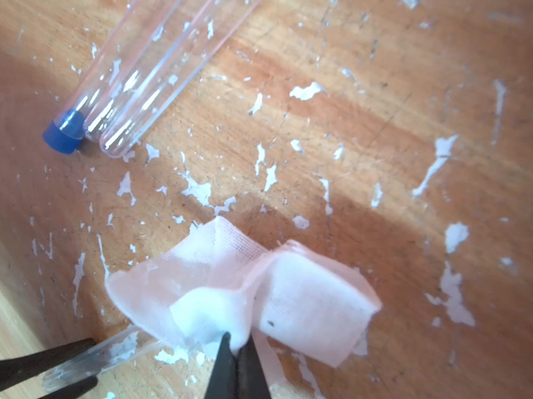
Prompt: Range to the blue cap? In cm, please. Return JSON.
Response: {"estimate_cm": 13.0}

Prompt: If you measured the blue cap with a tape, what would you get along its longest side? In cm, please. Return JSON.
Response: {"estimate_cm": 2.3}

